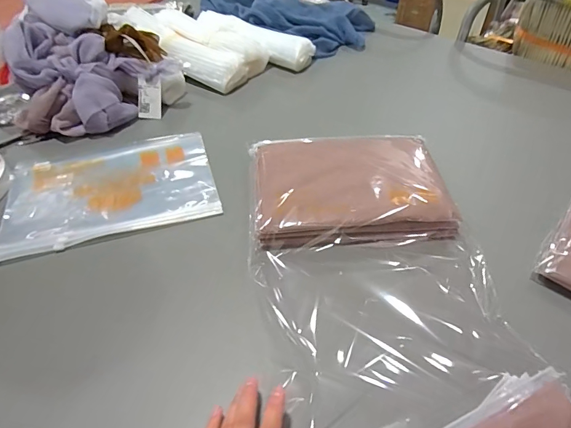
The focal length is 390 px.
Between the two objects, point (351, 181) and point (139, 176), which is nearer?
point (351, 181)

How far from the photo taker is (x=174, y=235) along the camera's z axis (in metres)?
0.56

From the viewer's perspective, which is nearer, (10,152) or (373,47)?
(10,152)

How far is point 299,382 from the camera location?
1.349ft

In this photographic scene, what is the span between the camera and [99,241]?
55.4cm

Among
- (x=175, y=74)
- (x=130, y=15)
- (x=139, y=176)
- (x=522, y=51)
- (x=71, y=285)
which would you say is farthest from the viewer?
(x=522, y=51)

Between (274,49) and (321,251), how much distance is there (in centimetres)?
57.7

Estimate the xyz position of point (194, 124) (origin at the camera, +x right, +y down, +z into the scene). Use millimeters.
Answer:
(-170, -168, 739)

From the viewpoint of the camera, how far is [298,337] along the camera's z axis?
441 millimetres

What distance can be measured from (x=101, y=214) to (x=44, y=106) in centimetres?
24.9

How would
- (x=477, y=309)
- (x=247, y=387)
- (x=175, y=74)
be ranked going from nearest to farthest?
(x=247, y=387) < (x=477, y=309) < (x=175, y=74)

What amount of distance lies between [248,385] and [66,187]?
0.44 m

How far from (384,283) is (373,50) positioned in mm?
713

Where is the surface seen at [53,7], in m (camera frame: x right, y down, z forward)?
(-0.413, -0.370, 0.719)

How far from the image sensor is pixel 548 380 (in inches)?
14.07

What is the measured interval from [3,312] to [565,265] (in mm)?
706

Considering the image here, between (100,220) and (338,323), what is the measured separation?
37.1cm

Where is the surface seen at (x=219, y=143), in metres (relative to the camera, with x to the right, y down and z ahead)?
(-0.117, -0.126, 0.700)

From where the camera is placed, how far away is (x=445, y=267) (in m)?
0.49

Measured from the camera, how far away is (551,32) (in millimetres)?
911

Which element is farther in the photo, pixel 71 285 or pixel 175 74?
pixel 175 74

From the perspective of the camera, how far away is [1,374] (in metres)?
0.45

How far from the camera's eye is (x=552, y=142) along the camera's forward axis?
70.6 cm
